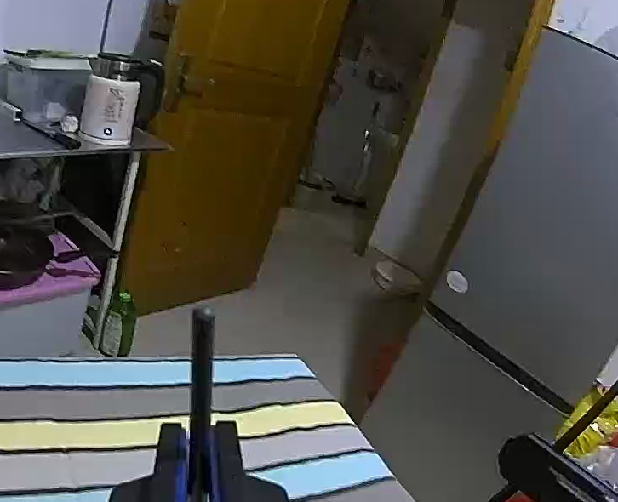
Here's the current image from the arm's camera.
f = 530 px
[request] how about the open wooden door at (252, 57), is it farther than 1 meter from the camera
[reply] Yes
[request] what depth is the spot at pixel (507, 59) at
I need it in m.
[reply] 2.641
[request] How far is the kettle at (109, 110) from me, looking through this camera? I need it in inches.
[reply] 48.8
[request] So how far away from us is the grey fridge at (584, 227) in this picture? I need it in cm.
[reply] 108.2
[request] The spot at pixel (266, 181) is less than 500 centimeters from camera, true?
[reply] Yes
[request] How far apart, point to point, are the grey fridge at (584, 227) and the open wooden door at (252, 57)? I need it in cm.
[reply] 117.8
